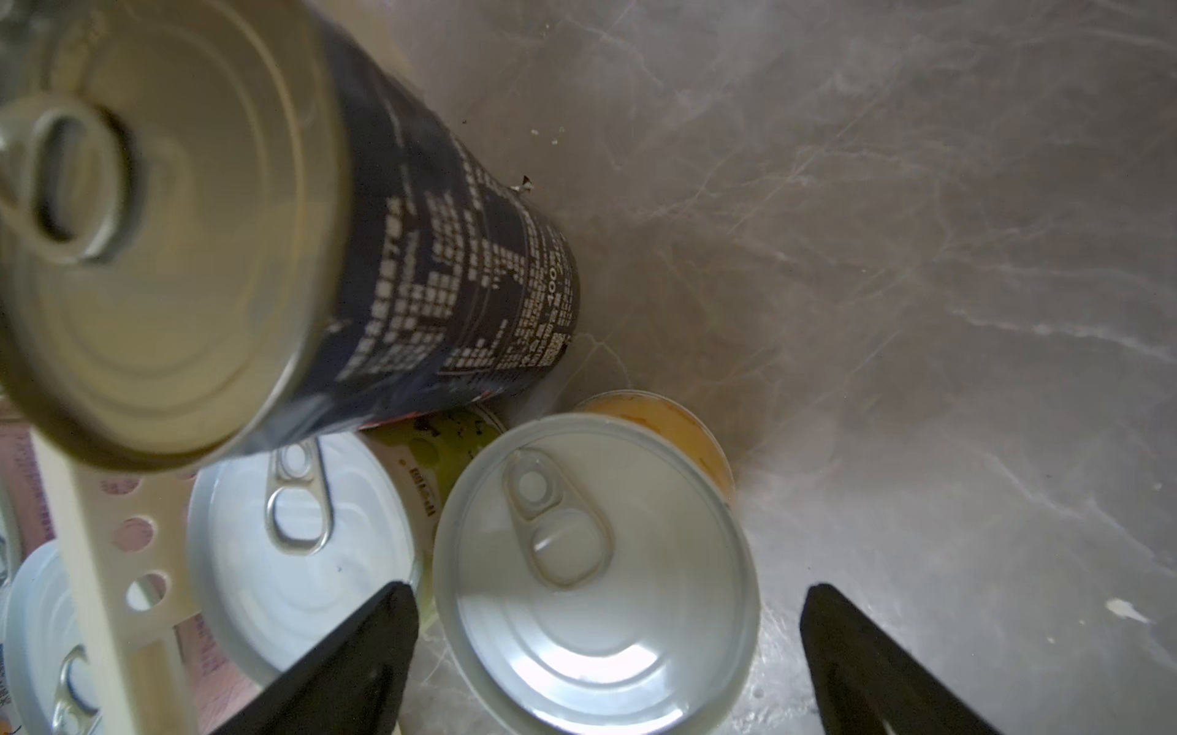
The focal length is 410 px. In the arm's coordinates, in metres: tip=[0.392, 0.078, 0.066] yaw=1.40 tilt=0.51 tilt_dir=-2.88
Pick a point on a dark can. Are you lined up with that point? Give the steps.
Dark can: at (276, 271)
Where the gripper would land: (603, 606)
Error right in the picture ≈ -0.033 m
Error up in the picture ≈ 0.062 m
Picture right, in the arm's axes = (cos(yaw), sin(yaw)) = (cos(1.40), sin(1.40)) = (0.170, 0.985)
Picture up, in the arm's axes = (-sin(yaw), cos(yaw)) = (-0.985, 0.170)
Move = error right · picture right + error up · picture up = -0.033 · (0.170, 0.985) + 0.062 · (-0.985, 0.170) = (-0.067, -0.022) m
New position = tip + move = (0.392, 0.078) + (-0.067, -0.022) = (0.325, 0.056) m
Distance to move = √((-0.067)² + (-0.022)²) = 0.071 m
Lined up (within 0.02 m)? 0.071 ≥ 0.02, so no
